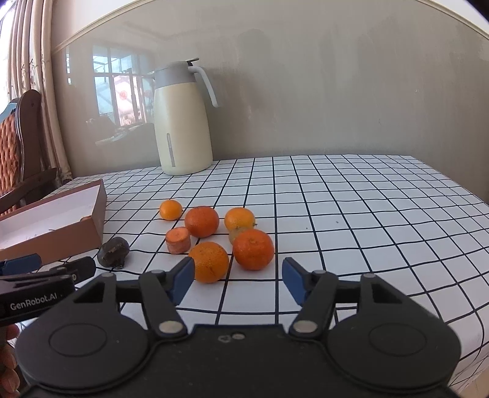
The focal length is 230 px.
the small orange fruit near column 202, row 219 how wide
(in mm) 42 mm or so.
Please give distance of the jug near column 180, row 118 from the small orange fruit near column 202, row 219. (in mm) My estimate is 307 mm.
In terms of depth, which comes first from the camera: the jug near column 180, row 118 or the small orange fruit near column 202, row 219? It's the small orange fruit.
